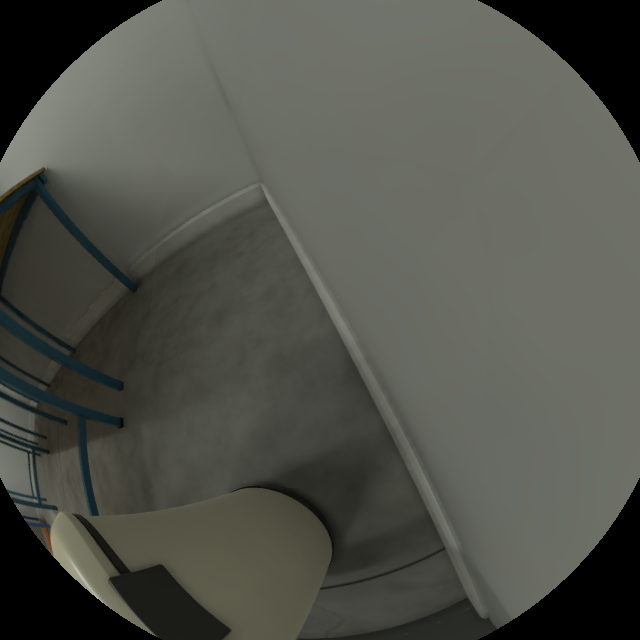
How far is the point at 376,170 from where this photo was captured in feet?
0.228

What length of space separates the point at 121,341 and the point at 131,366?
19.6 centimetres

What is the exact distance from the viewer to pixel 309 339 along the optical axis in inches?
18.06

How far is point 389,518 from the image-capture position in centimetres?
25.1

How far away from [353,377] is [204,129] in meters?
0.925

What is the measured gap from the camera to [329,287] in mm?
378

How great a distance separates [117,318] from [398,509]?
1267 millimetres

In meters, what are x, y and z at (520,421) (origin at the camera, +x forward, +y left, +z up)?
(0.044, -0.068, -0.034)

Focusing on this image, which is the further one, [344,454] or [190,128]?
[190,128]

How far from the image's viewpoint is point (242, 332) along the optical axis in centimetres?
50.6

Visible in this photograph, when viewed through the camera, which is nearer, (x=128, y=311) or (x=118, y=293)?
(x=128, y=311)

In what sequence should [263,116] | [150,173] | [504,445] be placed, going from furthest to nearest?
[150,173], [263,116], [504,445]

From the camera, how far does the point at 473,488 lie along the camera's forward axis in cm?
8.7

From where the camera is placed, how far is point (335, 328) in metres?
0.459

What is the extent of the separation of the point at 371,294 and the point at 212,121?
33.67 inches

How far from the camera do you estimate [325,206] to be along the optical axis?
0.526 feet

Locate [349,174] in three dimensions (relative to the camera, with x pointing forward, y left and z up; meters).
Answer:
(0.092, -0.015, 0.074)

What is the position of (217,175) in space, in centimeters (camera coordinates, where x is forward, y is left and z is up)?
(64.4, 40.2, 56.7)

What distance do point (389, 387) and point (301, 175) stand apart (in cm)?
25.9

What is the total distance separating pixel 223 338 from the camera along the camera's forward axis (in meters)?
0.510

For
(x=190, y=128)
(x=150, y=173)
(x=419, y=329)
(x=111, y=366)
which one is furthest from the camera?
(x=111, y=366)

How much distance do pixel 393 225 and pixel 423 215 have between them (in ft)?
0.075

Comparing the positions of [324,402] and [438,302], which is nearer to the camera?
[438,302]
